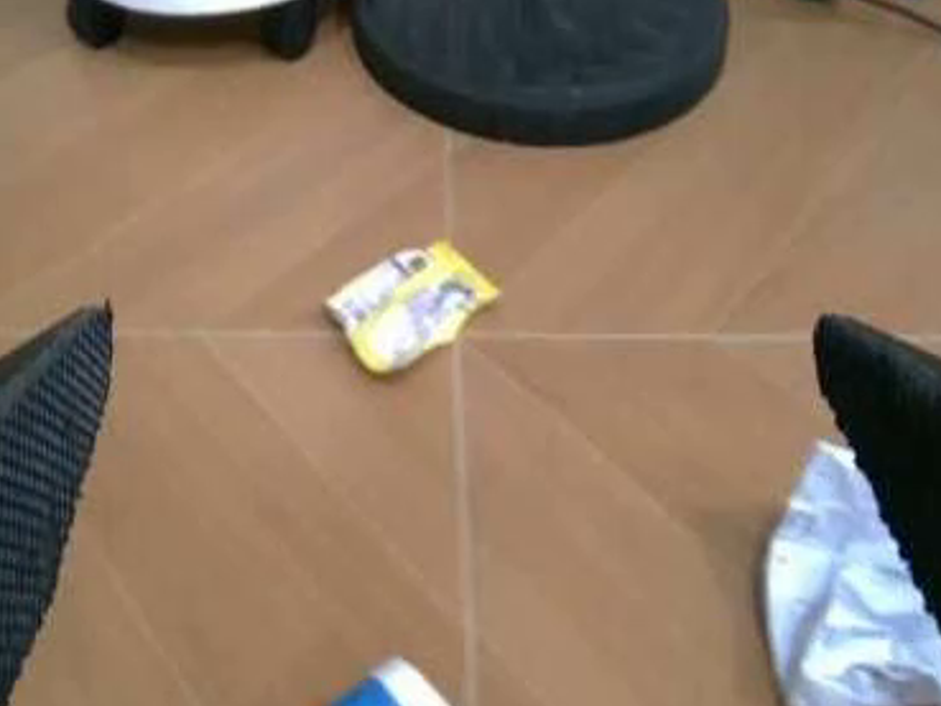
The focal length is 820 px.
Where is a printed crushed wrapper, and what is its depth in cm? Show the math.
Pixel: (414, 302)
Edges: (351, 343), (471, 265)
Span in pixels = √((471 − 351)² + (343 − 265)²) = 143 px
True span ≈ 11.7 cm
Depth = focal length × true span / span in pixels = 820 × 11.7 / 143 = 67.1 cm
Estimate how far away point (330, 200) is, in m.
0.776
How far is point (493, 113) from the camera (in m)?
0.806
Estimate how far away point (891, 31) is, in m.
0.932
